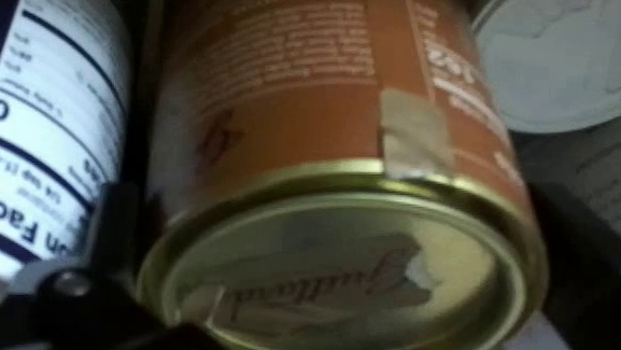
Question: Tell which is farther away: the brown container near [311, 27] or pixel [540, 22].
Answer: pixel [540, 22]

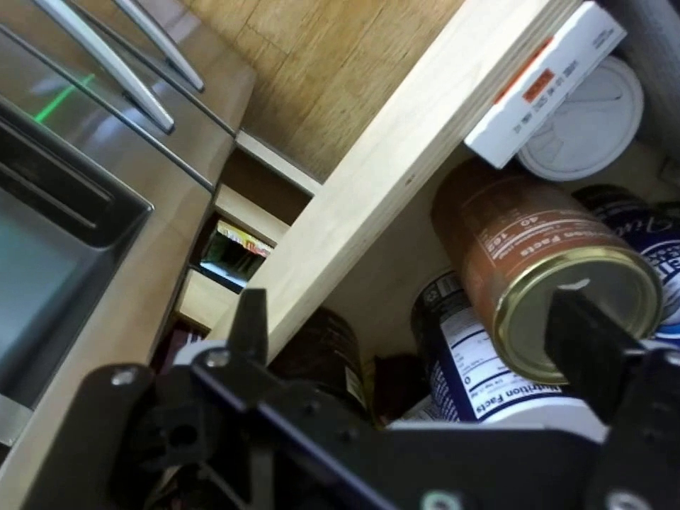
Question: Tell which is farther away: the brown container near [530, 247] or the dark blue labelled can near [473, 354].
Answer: dark blue labelled can

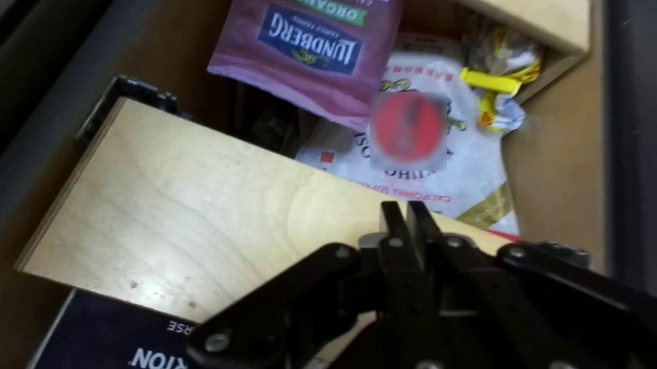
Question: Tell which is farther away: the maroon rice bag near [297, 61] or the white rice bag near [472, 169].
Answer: white rice bag

